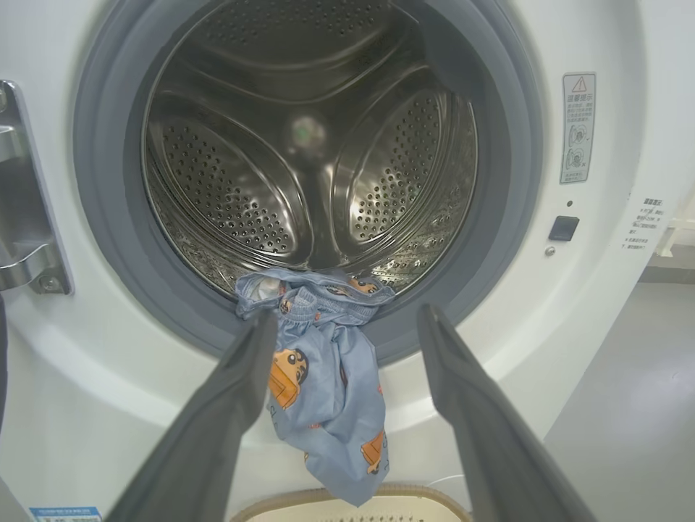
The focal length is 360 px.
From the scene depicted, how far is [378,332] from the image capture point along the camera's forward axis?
13.13 inches

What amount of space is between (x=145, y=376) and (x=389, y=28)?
0.473 meters

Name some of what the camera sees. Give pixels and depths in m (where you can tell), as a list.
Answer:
- matt grey rubber gasket (106, 217): 0.224 m
- perforated steel drum (240, 180)

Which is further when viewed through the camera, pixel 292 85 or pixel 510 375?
pixel 292 85

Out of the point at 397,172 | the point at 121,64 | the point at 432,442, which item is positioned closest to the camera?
the point at 121,64

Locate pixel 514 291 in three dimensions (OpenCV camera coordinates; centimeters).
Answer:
(15.1, 2.8, 31.8)

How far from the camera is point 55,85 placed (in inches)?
7.28

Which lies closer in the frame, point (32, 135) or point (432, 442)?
point (32, 135)

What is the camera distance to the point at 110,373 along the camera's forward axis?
0.920 feet

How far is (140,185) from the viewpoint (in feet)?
0.811

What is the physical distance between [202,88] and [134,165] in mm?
293

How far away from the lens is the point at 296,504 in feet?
1.231

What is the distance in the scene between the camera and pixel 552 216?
0.285 m

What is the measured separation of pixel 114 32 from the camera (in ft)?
0.584

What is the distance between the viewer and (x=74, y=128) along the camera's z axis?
0.645 ft

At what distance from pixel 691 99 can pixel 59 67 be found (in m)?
0.401

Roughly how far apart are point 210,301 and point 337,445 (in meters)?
0.166

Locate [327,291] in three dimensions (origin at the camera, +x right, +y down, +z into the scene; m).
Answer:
(-0.019, 0.029, 0.331)
